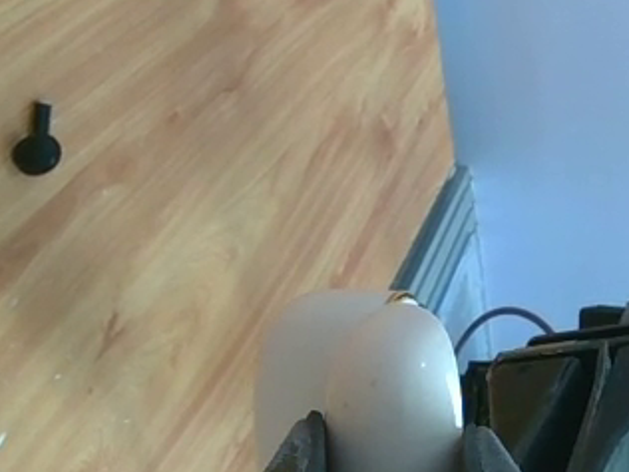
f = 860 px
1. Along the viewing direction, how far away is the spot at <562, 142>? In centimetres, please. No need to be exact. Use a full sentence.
From where the picture was taken, the spot at <562, 142> is about 87 cm away.
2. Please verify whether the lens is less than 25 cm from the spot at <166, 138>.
no
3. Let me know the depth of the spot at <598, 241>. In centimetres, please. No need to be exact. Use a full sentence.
Along the camera's viewing axis, the spot at <598, 241> is 92 cm out.
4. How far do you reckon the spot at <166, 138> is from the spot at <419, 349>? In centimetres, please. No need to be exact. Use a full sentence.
The distance separating the spot at <166, 138> and the spot at <419, 349> is roughly 32 cm.
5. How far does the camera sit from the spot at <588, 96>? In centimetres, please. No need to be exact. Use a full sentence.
From the viewpoint of this photo, the spot at <588, 96> is 83 cm away.
